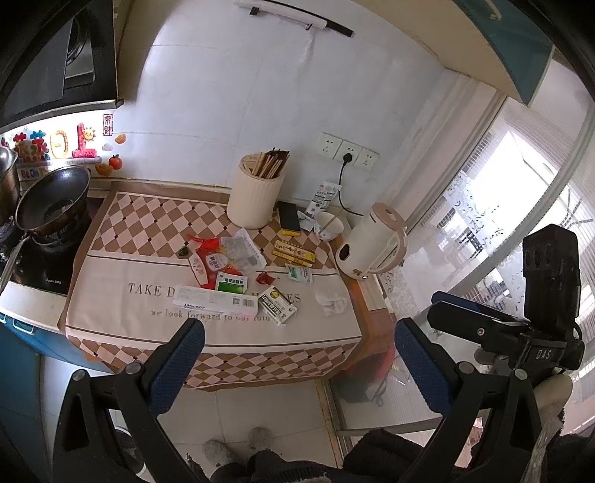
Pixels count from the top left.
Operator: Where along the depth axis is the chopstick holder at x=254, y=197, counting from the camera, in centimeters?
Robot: 67.7 centimeters
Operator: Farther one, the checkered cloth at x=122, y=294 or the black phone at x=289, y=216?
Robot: The black phone
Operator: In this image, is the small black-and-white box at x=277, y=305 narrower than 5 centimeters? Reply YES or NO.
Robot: NO
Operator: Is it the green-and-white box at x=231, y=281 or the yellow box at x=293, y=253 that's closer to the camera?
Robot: The green-and-white box
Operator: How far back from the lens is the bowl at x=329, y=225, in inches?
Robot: 34.5 inches
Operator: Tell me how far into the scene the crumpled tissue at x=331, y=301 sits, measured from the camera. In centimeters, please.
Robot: 70.1 centimeters
